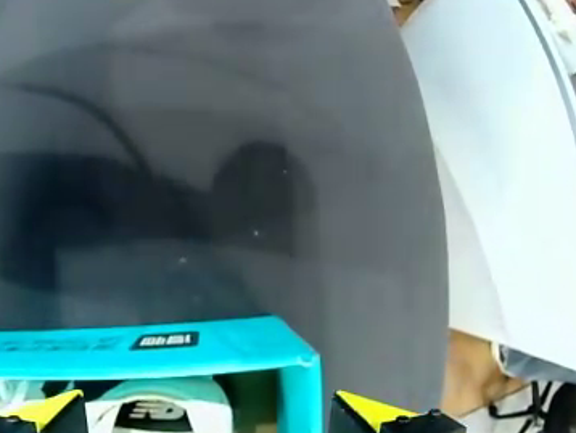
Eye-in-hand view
From where the picture was taken, the spot at pixel [378, 16] is about 43.4 centimetres away.
The estimated distance from the spot at pixel [316, 169] to the spot at pixel [171, 97] is 17.9 centimetres.
The camera is separated from the spot at pixel [50, 342] by 24.6 centimetres.
The distance between the lens and the spot at pixel [316, 169] is 37.8 centimetres.
The range from the camera to the spot at pixel [65, 335] is 26.7 centimetres.
